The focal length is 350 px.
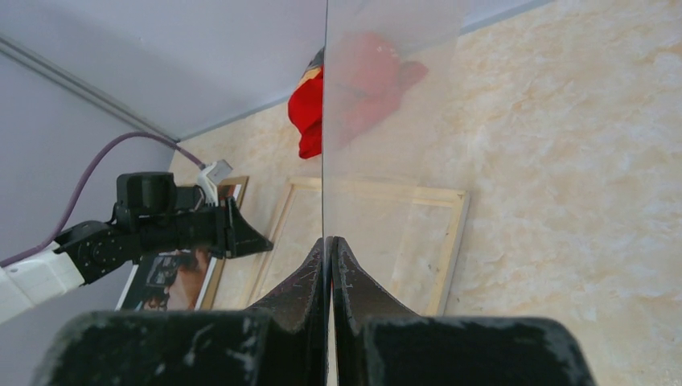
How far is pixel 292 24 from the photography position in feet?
2.148

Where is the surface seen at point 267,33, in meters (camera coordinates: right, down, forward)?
(-0.145, -0.317, 0.677)

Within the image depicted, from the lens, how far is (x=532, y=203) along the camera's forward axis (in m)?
0.429

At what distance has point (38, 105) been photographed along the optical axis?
2.522 feet

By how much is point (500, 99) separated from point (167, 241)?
1.738 feet

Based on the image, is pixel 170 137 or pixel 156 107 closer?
pixel 156 107

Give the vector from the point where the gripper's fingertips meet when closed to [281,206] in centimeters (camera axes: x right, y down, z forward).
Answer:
(-11.0, 0.0, 51.0)

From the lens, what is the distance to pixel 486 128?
1.651 ft

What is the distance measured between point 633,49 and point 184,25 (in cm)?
73.4

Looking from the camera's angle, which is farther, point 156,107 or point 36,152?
point 156,107

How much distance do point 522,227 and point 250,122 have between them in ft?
2.105

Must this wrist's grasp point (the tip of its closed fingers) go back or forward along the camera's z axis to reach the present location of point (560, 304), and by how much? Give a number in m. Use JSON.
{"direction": "forward", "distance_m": 0.224}

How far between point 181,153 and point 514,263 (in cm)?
87.2

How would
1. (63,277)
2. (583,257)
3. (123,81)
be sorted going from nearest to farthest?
1. (583,257)
2. (63,277)
3. (123,81)

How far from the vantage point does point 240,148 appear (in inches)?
32.07

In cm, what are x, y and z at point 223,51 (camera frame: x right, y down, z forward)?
(-24.6, -30.3, 72.6)

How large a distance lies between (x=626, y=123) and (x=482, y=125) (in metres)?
0.168

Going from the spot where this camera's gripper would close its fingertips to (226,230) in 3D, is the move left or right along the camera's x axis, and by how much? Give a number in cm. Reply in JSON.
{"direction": "left", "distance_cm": 17.5}

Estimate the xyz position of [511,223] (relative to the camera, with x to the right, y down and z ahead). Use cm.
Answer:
(21.3, 3.5, 43.3)

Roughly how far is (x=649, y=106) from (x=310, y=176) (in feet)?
1.615

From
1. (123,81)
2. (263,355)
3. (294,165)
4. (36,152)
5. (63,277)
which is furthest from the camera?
(123,81)

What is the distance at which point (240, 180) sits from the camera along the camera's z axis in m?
0.754

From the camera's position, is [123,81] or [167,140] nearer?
[123,81]

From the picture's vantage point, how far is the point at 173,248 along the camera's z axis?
0.511m

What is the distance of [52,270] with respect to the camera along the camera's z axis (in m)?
0.406

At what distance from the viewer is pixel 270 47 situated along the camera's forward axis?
0.708 metres

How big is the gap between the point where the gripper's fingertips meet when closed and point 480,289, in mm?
336
